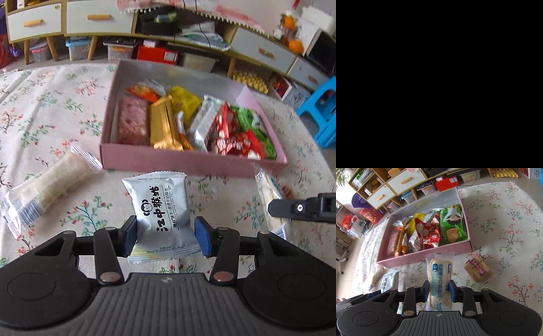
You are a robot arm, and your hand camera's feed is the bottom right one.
If you measured from the camera, would point <467, 215> or the brown biscuit square at pixel <478, 271> be closer? -> The brown biscuit square at pixel <478, 271>.
What is the distance between the camera and point <409, 281>? -> 24 cm.
I want to know how far point <528, 267> is from the camera. -> 14 cm.
So how far away from us is point <477, 264> in this picture? -> 17 cm.
Give me the depth of point <480, 176>. -> 83 cm.
Which of the two, point <415, 219> or point <398, 223>, is further from the camera? -> Point <398, 223>.
Kindly provide the distance between point <415, 219> and the brown biscuit square at pixel <478, 271>. -> 17 cm.
